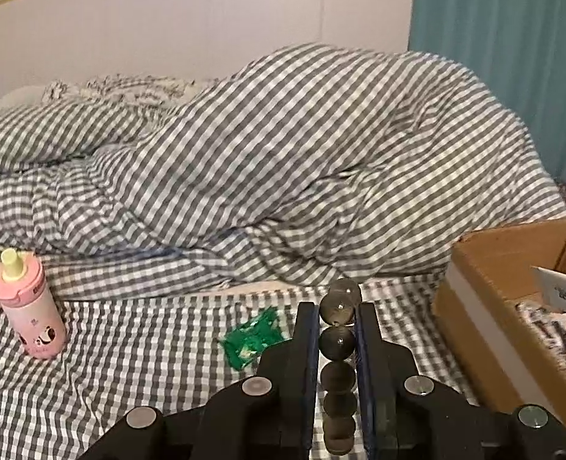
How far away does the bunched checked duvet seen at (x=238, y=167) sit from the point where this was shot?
About 47.8 cm.
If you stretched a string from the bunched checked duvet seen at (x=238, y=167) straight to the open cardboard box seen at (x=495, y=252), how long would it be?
About 34.7 cm.
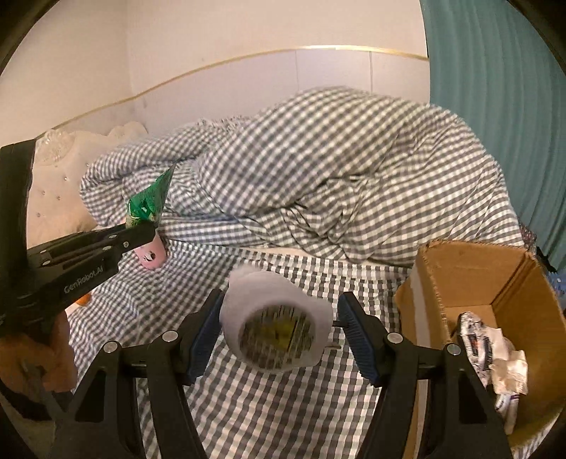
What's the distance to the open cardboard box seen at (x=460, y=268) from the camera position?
About 23.1 cm.
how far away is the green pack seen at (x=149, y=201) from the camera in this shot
About 14.6 cm.
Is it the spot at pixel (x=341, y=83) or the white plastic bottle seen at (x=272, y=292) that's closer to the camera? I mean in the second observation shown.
The white plastic bottle seen at (x=272, y=292).
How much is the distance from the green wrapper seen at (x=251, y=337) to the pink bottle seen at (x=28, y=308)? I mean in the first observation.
About 29.7 cm.
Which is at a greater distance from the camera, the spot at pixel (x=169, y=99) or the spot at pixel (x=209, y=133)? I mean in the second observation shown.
The spot at pixel (x=169, y=99).
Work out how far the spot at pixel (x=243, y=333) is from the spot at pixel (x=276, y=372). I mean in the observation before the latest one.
About 39.2 cm.
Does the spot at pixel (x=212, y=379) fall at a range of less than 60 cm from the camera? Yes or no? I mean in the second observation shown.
Yes.
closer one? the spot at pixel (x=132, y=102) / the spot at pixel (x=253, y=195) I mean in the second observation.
The spot at pixel (x=253, y=195).
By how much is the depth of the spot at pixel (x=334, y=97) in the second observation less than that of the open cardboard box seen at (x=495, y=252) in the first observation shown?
8.2 cm.
